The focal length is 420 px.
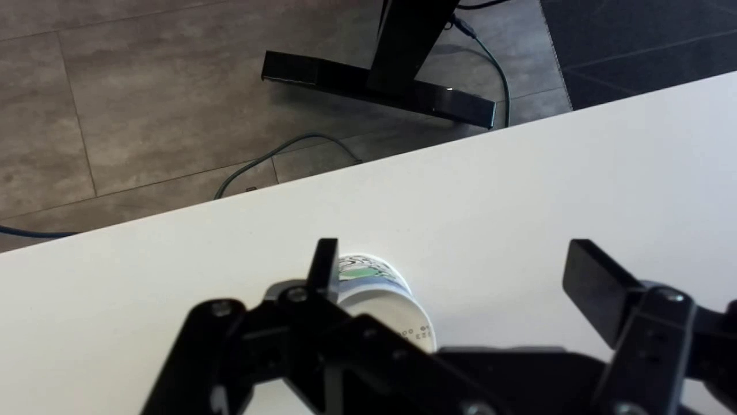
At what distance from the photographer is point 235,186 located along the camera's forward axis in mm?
1152

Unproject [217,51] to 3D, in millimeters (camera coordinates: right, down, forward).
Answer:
(-433, -443, 1187)

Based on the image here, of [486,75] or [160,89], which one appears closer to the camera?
[160,89]

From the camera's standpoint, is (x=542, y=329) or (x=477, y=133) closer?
(x=542, y=329)

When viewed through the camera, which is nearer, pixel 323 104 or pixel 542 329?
pixel 542 329

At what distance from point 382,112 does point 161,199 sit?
2.134 feet

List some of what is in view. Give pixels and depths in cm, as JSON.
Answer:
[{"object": "cup", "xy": [386, 305], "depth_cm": 21.4}]

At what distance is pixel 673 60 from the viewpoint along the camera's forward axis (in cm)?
137.8

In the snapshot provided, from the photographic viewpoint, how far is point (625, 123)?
35.8 centimetres

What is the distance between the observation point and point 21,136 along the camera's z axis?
1112 mm

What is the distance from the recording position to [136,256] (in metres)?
0.302

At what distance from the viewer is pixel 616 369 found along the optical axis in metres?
0.080

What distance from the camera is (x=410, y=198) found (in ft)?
1.084

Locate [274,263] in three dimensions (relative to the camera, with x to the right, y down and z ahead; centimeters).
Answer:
(-7.2, 4.0, 31.3)

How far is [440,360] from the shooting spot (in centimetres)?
8.4

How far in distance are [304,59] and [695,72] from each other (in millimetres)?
1267

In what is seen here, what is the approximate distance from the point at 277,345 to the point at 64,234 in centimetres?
124.3

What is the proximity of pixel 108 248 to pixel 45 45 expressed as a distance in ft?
3.919
